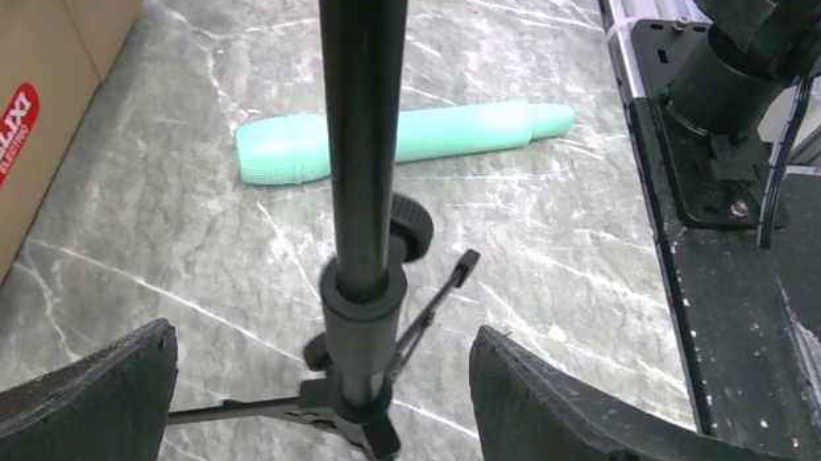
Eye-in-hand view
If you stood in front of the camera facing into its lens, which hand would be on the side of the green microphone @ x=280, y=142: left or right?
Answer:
Right
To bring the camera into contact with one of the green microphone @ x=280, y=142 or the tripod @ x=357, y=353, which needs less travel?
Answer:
The tripod
